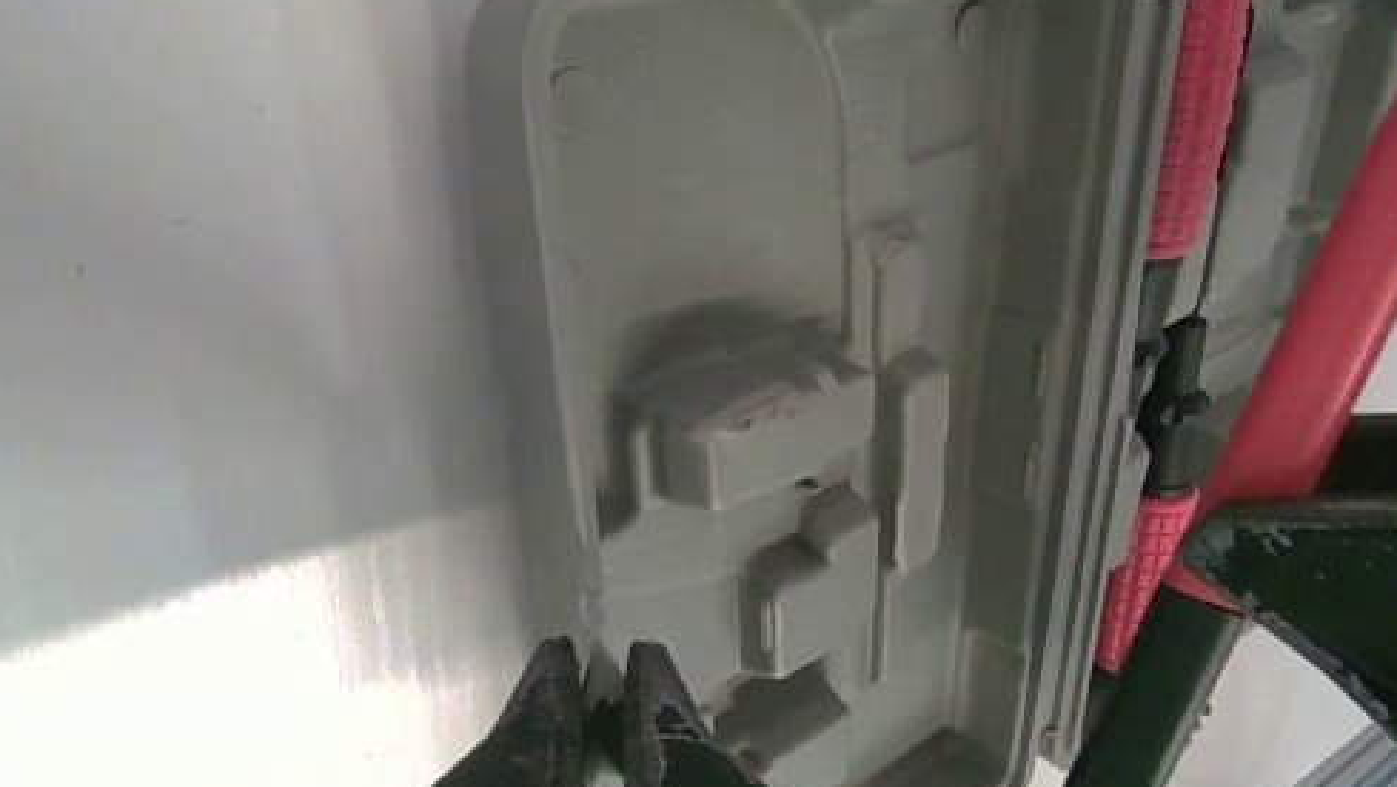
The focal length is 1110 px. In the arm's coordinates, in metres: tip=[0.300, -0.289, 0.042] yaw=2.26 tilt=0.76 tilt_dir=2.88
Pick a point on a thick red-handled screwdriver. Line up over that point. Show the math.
Thick red-handled screwdriver: pixel (1218, 12)
Spot straight below the gripper: (487, 587)
Offset right in the picture ≈ 0.135 m
Offset up in the picture ≈ 0.078 m
Picture right, in the arm's axes = (cos(yaw), sin(yaw)) = (cos(2.26), sin(2.26)) = (-0.636, 0.772)
Picture up, in the arm's axes = (-sin(yaw), cos(yaw)) = (-0.772, -0.636)
Move = offset right * picture right + offset up * picture up = 0.135 * (-0.636, 0.772) + 0.078 * (-0.772, -0.636) = (-0.146, 0.055) m
Target = tip + move = (0.300, -0.289) + (-0.146, 0.055) = (0.154, -0.234) m
Length of the move = sqrt((-0.146)^2 + 0.055^2) = 0.156 m
Already lined up (within 0.02 m)? 0.156 >= 0.02, so no
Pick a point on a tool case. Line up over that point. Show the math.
Tool case: pixel (819, 163)
Spot straight below the gripper: (487, 587)
Offset right in the picture ≈ 0.058 m
Offset up in the picture ≈ 0.057 m
Picture right, in the arm's axes = (cos(yaw), sin(yaw)) = (cos(2.26), sin(2.26)) = (-0.636, 0.772)
Picture up, in the arm's axes = (-sin(yaw), cos(yaw)) = (-0.772, -0.636)
Move = offset right * picture right + offset up * picture up = 0.058 * (-0.636, 0.772) + 0.057 * (-0.772, -0.636) = (-0.081, 0.009) m
Target = tip + move = (0.300, -0.289) + (-0.081, 0.009) = (0.219, -0.280) m
Length of the move = sqrt((-0.081)^2 + 0.009^2) = 0.081 m
Already lined up (within 0.02 m)? 0.081 >= 0.02, so no
